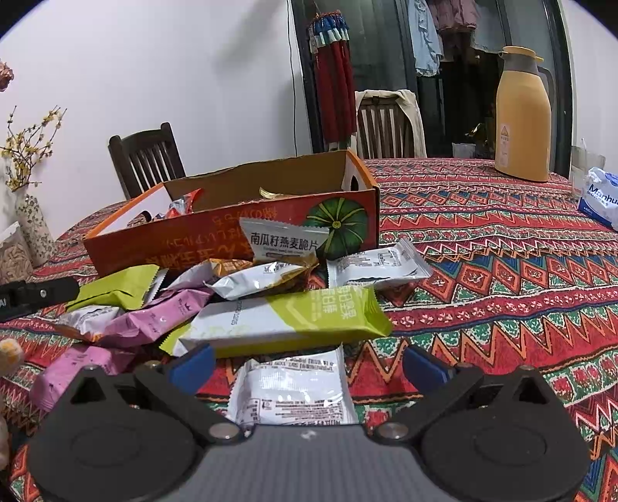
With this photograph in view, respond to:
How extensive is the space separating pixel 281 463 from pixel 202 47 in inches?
82.92

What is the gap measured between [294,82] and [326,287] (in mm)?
1886

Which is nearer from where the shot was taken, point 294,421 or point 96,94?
point 294,421

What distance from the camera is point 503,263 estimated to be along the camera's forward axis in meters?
0.23

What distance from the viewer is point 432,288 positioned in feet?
0.72

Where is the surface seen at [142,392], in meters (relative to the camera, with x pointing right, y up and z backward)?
(-0.052, -0.036, -0.074)

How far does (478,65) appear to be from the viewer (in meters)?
2.32

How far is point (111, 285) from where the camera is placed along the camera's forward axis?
0.721ft

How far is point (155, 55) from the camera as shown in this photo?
2.945ft

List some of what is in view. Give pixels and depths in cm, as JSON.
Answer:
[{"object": "silver sachet", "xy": [293, 390], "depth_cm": 13.3}, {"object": "long green-white bar", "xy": [286, 320], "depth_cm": 18.0}]

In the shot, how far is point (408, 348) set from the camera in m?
0.12

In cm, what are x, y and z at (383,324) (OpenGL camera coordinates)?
(4.3, -2.7, -16.4)

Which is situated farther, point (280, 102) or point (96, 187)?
point (280, 102)

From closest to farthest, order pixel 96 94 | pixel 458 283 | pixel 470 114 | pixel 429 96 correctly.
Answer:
1. pixel 458 283
2. pixel 96 94
3. pixel 429 96
4. pixel 470 114

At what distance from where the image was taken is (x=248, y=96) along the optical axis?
63.98 inches

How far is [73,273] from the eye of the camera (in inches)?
13.93

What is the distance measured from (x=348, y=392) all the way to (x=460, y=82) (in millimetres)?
3826

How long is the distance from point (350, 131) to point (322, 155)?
1156 mm
